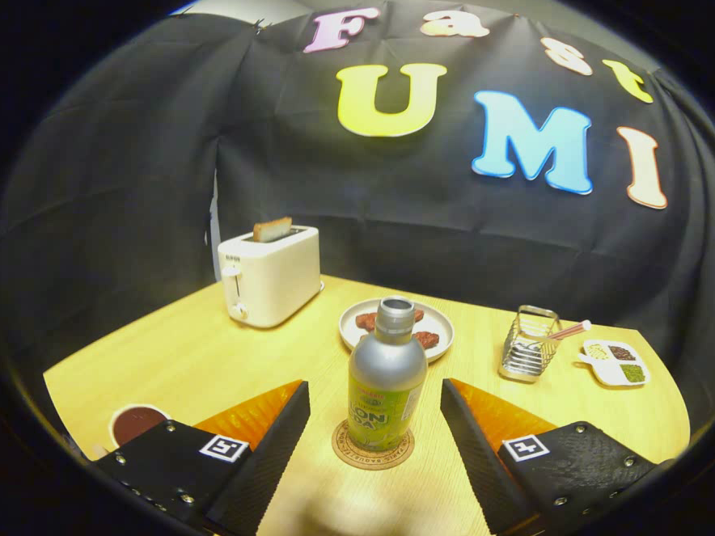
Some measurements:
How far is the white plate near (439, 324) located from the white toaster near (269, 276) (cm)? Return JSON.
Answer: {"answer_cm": 31}
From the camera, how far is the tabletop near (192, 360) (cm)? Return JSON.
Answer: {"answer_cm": 37}
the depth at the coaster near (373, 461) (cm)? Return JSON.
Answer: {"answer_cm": 20}
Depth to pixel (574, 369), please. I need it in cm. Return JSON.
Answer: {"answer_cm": 30}
